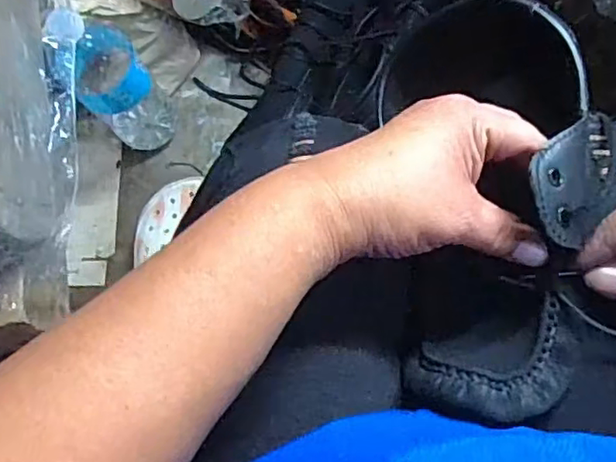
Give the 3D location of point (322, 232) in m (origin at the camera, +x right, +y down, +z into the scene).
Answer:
(0.006, 0.001, 0.247)

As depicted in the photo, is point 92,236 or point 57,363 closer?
point 57,363

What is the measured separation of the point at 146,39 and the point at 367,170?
0.542 metres

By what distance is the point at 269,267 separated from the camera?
23.6 centimetres

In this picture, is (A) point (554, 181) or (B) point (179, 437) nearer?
(B) point (179, 437)

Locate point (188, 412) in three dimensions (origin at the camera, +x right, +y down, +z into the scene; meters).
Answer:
(-0.042, 0.063, 0.221)

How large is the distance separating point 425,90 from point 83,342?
58.6 cm

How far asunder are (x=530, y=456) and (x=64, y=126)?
454mm

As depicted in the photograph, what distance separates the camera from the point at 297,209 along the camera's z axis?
24.4cm

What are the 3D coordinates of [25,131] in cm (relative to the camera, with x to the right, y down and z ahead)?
(-23.3, -8.2, 51.0)

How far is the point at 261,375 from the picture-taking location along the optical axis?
290 millimetres

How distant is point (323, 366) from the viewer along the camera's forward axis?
296 mm

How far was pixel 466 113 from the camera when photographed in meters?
0.267

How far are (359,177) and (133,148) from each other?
0.570m

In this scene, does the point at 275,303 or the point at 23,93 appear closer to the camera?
the point at 275,303

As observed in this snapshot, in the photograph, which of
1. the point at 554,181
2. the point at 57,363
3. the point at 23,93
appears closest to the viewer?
the point at 57,363

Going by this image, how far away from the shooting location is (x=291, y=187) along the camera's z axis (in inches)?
9.86

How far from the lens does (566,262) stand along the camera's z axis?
0.942ft

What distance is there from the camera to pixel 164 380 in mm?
213

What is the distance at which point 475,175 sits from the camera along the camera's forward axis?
271mm

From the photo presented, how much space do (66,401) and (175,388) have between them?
34mm

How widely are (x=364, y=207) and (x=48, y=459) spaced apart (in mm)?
140

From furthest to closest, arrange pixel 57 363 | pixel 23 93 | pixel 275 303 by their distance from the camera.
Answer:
pixel 23 93 → pixel 275 303 → pixel 57 363
